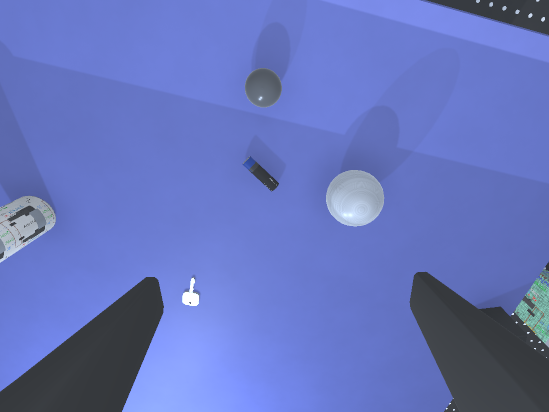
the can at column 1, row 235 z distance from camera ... 32.8 cm
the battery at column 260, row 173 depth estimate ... 35.8 cm
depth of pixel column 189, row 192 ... 38.7 cm
